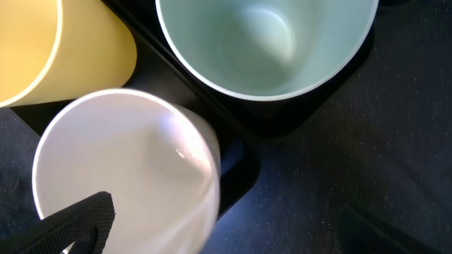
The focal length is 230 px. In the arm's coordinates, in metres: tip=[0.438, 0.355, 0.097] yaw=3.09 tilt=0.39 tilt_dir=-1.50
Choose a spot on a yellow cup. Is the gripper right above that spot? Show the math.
Yellow cup: pixel (42, 42)
Going straight down, the gripper lands at: (231, 166)
Gap right in the picture ≈ -0.113 m
Gap up in the picture ≈ 0.078 m
Picture right, in the arm's axes = (cos(yaw), sin(yaw)) = (cos(3.09), sin(3.09)) = (-0.999, 0.052)
Picture up, in the arm's axes = (-sin(yaw), cos(yaw)) = (-0.052, -0.999)
Move = gap right × picture right + gap up × picture up = -0.113 × (-0.999, 0.052) + 0.078 × (-0.052, -0.999) = (0.109, -0.084) m
Goal = tip + move = (0.438, 0.355) + (0.109, -0.084) = (0.547, 0.271) m
Distance to move = √(0.109² + (-0.084)²) = 0.138 m
Lined up (within 0.02 m)? 0.138 ≥ 0.02, so no
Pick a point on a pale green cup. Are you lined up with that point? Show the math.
Pale green cup: pixel (261, 42)
Going straight down, the gripper lands at: (231, 166)
Gap right in the picture ≈ 0.018 m
Gap up in the picture ≈ 0.086 m
Picture right, in the arm's axes = (cos(yaw), sin(yaw)) = (cos(3.09), sin(3.09)) = (-0.999, 0.052)
Picture up, in the arm's axes = (-sin(yaw), cos(yaw)) = (-0.052, -0.999)
Move = gap right × picture right + gap up × picture up = 0.018 × (-0.999, 0.052) + 0.086 × (-0.052, -0.999) = (-0.022, -0.085) m
Goal = tip + move = (0.438, 0.355) + (-0.022, -0.085) = (0.416, 0.270) m
Distance to move = √((-0.022)² + (-0.085)²) = 0.088 m
Lined up (within 0.02 m)? 0.088 ≥ 0.02, so no
